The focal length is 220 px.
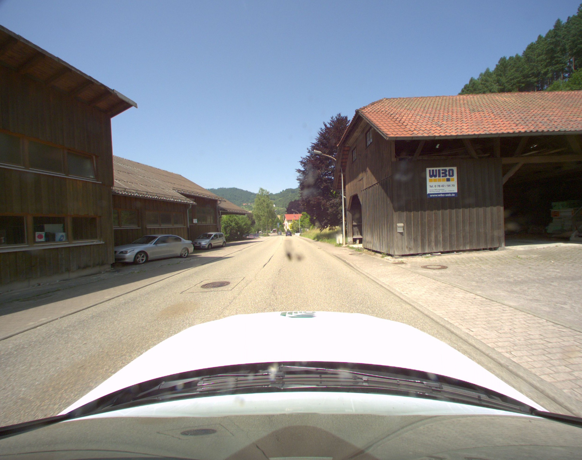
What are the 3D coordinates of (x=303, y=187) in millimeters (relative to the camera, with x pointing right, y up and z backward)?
(1030, 4833, -26079)

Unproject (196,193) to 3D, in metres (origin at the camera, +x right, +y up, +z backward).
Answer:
(-9.81, 3.44, -21.64)

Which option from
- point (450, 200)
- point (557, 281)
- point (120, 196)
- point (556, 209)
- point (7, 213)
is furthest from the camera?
point (556, 209)

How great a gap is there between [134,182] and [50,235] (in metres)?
8.79

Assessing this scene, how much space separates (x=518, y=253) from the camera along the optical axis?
338 inches

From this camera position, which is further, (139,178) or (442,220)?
(139,178)

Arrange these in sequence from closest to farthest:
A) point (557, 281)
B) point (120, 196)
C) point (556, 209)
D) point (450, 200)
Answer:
point (557, 281), point (450, 200), point (120, 196), point (556, 209)

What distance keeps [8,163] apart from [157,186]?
10.7 meters

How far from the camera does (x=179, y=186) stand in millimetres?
20817

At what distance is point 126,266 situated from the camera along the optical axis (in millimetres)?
10164

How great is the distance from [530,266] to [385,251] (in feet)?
15.2

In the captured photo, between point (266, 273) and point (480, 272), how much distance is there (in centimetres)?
649

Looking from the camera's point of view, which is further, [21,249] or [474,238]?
[474,238]

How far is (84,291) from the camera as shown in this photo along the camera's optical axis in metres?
6.22

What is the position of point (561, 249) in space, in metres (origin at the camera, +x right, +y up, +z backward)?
(10.51, -0.82, -8.58)

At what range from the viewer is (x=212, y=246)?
2058 cm

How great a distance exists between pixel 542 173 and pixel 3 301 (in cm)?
2199

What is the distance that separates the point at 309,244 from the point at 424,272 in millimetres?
16306

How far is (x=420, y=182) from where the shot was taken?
366 inches

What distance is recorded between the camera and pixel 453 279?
5.88 m

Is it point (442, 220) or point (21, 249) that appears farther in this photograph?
point (442, 220)

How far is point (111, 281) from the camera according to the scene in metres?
7.36

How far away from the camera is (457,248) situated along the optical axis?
9347 millimetres
